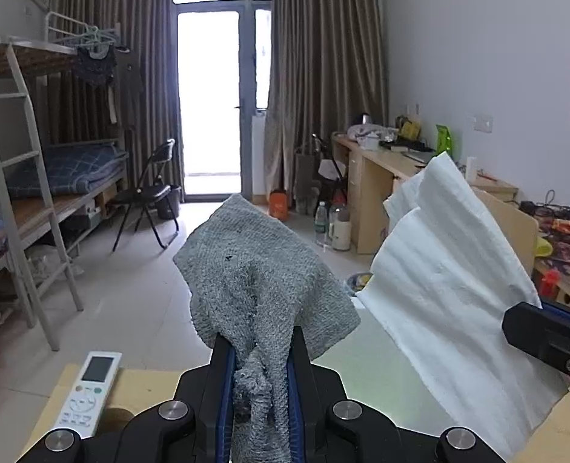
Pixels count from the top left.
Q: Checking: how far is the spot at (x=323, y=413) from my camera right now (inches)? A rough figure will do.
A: About 3 inches
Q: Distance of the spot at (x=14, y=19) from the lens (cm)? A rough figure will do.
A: About 227 centimeters
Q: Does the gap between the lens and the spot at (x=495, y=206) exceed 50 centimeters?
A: Yes
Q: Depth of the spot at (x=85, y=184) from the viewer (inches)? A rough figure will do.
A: About 99 inches
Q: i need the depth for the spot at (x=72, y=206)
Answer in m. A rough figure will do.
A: About 2.22 meters
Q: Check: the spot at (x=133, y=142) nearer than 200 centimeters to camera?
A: No
